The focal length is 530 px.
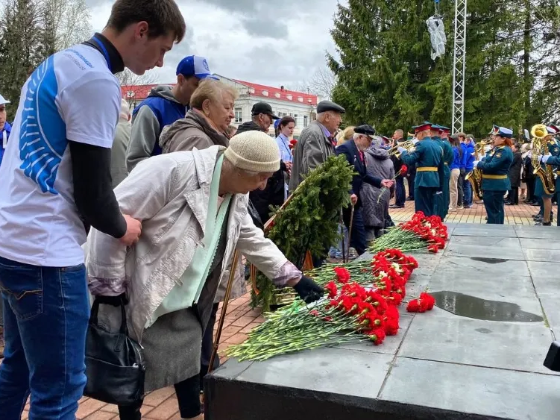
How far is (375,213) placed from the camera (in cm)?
689

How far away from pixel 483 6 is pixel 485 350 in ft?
86.6

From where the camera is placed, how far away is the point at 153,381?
2359 millimetres

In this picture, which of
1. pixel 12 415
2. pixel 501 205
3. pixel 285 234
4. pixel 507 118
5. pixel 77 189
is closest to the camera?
pixel 77 189

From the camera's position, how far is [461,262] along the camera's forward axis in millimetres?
4661

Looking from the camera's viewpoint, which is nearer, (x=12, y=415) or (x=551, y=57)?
(x=12, y=415)

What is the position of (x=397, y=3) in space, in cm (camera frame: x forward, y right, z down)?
(2691, 597, -1046)

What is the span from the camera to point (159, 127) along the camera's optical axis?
135 inches

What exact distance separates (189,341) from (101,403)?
1.20 m

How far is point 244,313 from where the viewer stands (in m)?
5.11

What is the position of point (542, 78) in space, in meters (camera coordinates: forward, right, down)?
(26.90, 13.41, -6.71)

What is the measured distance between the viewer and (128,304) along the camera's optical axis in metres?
2.24

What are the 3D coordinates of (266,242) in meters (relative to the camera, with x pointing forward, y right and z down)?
(2.76, -0.07, 0.17)

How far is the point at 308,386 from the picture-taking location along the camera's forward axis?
2189 millimetres

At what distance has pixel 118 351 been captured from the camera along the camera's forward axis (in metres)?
2.12

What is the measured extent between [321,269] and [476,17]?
1034 inches

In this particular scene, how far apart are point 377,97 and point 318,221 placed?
78.2 feet

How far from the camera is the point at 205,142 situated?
3013 millimetres

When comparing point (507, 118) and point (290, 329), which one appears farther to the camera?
point (507, 118)

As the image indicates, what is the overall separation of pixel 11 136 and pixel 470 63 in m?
25.9

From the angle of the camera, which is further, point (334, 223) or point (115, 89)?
point (334, 223)

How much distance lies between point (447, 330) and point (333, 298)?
2.13 ft

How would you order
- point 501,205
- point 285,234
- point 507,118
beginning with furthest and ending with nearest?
point 507,118, point 501,205, point 285,234
